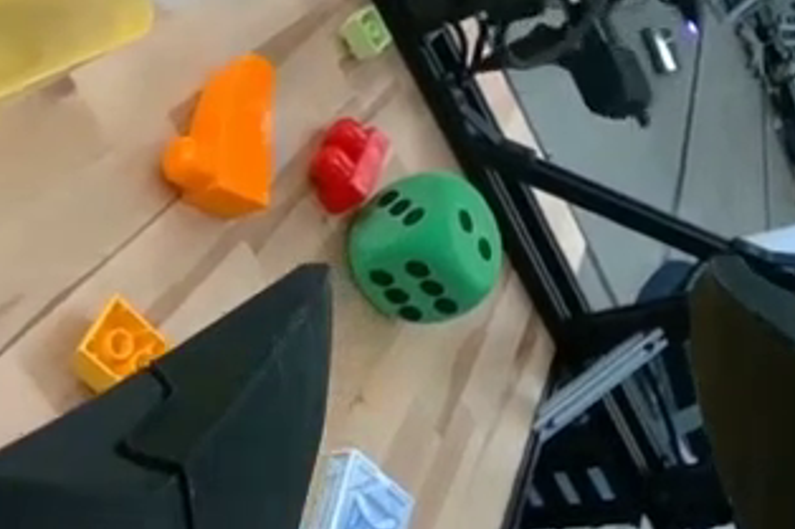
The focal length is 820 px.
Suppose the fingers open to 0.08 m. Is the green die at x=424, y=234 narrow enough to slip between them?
No
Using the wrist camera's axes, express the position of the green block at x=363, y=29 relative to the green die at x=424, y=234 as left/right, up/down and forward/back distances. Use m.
left by 0.050; up by 0.150; forward by 0.122
